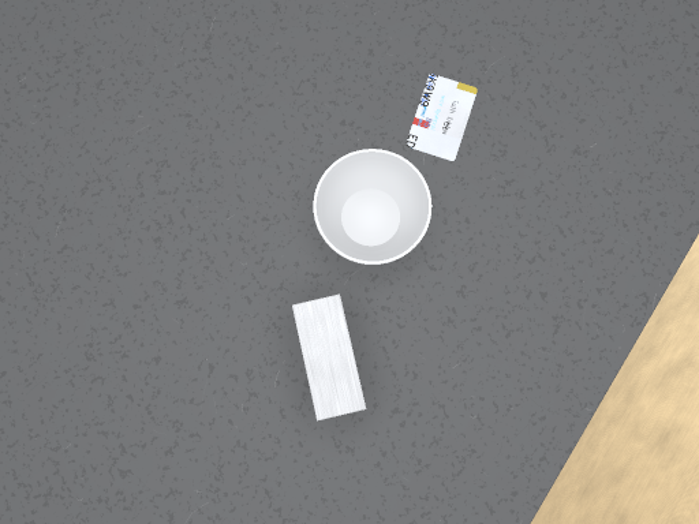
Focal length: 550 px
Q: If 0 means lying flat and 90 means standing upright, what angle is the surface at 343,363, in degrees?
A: 0
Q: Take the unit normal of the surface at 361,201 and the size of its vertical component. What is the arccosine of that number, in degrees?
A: 0
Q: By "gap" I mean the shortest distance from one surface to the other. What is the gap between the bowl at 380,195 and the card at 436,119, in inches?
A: 1.8
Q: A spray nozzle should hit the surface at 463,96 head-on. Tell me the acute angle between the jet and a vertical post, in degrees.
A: 0
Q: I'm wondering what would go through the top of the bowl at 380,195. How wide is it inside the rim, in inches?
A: 4.1
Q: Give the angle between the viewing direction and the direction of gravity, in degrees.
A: 8
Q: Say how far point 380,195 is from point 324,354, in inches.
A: 6.7
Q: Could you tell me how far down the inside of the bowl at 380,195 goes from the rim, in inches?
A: 1.8
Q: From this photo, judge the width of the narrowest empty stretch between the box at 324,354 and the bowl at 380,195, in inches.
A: 1.3
